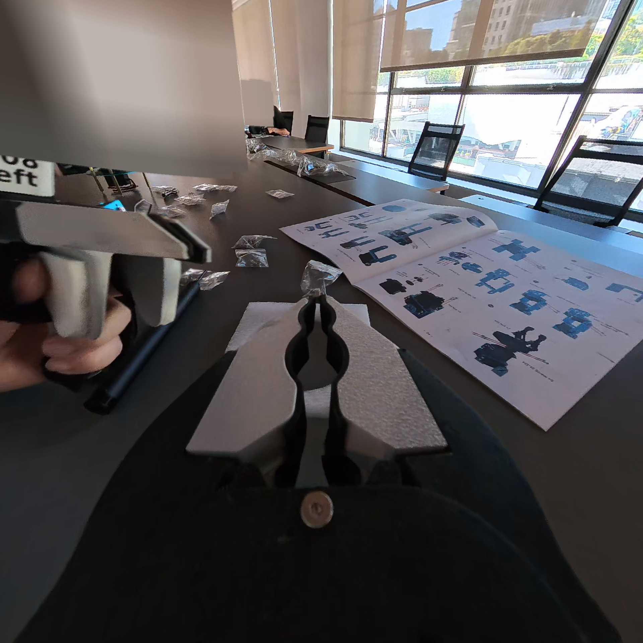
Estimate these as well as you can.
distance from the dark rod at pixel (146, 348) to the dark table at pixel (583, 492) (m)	0.308
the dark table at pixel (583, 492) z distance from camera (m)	0.149
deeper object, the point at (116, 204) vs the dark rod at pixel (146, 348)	point at (116, 204)
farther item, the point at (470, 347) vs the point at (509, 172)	point at (509, 172)
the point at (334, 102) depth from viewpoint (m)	4.718
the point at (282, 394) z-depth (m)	0.079
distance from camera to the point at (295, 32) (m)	4.807
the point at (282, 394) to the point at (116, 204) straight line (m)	0.438
